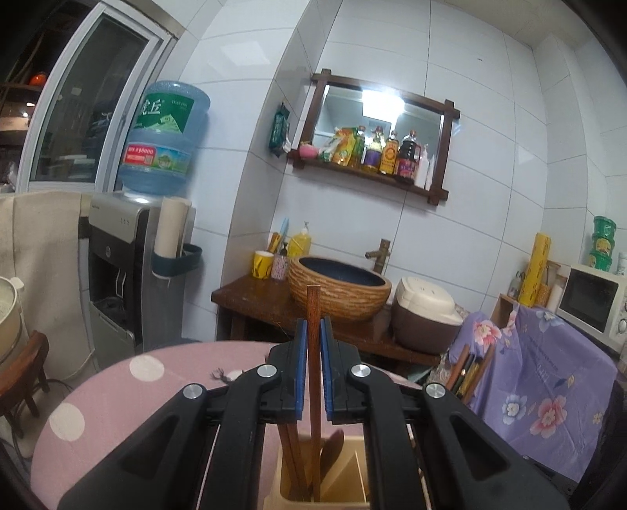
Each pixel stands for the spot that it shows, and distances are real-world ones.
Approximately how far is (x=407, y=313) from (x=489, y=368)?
0.377 metres

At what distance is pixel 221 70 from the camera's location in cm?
68.3

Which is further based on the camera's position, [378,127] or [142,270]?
[378,127]

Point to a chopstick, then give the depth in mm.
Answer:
[314, 333], 114 mm

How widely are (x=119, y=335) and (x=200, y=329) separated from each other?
0.346 m

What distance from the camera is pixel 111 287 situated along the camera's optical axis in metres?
0.612

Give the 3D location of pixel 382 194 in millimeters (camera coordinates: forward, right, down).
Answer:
(1056, 320, -319)

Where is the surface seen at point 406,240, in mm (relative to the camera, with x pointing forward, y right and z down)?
(1072, 435, -107)

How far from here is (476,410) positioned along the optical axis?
548 mm

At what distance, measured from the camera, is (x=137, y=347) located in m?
0.616

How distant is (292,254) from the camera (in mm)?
1081

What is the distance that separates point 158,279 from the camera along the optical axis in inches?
24.82

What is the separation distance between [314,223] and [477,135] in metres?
1.002

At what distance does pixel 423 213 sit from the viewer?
1.038 meters

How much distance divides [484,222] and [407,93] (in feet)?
2.467

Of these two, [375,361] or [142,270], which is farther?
[375,361]

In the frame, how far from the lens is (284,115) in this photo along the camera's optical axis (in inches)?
32.65

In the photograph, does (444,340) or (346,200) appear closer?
(444,340)
